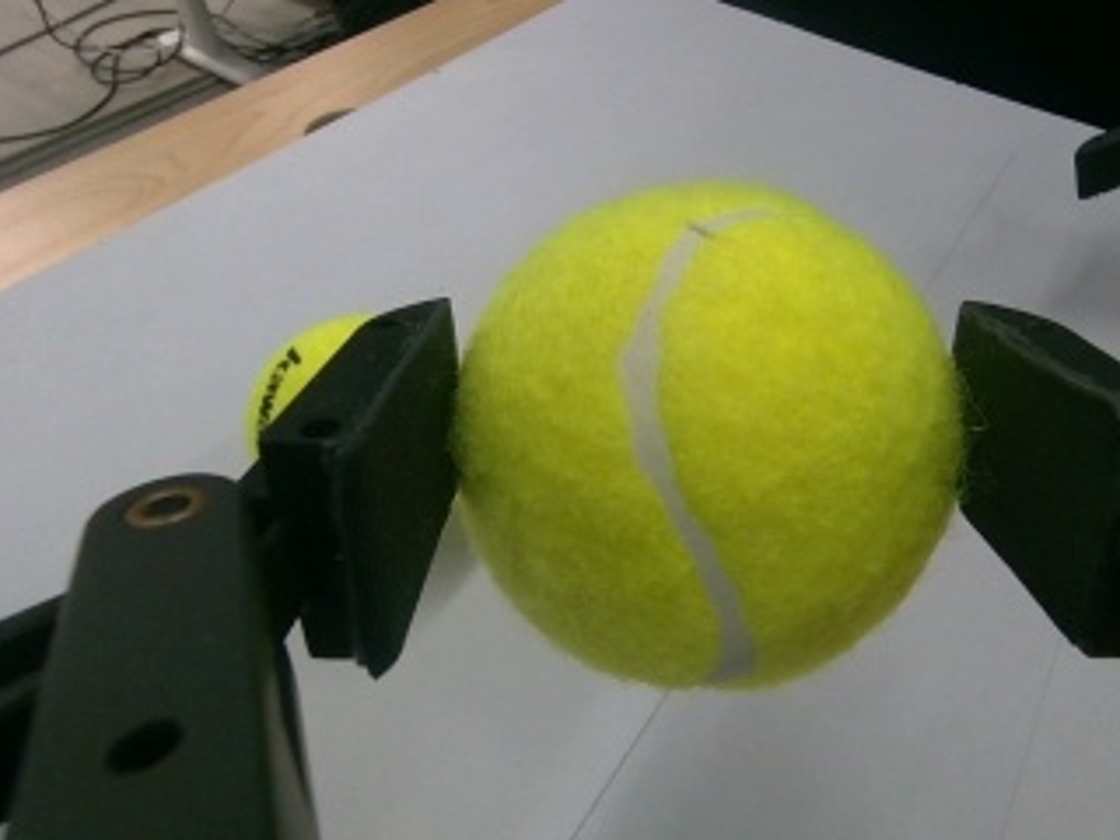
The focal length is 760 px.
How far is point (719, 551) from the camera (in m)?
0.09
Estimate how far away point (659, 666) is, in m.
0.10
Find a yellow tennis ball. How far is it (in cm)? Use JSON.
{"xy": [708, 435], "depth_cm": 8.5}
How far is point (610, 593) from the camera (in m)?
0.09
